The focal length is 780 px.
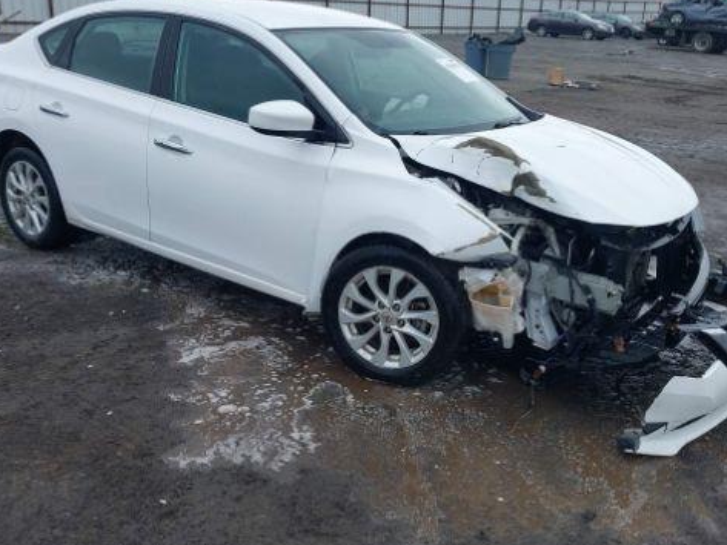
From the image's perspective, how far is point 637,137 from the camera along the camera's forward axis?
36.8 feet

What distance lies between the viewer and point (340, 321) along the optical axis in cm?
381

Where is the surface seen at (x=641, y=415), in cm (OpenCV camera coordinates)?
(132, 68, 367)

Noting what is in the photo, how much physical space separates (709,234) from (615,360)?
367cm

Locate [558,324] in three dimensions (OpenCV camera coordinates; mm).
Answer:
(880, 235, 3499)

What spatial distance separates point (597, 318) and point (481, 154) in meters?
0.89

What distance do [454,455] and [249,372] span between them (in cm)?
117

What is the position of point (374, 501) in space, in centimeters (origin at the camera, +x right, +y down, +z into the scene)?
(4, 87, 302)

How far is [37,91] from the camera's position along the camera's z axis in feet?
16.4

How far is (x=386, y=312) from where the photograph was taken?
3.68m

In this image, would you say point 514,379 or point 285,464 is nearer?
point 285,464

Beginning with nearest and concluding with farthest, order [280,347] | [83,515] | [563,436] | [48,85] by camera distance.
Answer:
[83,515], [563,436], [280,347], [48,85]

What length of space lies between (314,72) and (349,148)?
1.64 ft

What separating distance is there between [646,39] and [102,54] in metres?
40.2

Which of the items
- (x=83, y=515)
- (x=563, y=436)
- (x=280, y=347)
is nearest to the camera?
(x=83, y=515)

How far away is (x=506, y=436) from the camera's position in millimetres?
3458

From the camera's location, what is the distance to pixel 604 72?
2182 cm

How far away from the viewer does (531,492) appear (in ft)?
10.2

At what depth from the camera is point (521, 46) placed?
31504 millimetres

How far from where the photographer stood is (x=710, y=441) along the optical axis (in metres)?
3.45

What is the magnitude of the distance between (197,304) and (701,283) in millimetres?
2816

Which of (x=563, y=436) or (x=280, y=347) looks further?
(x=280, y=347)
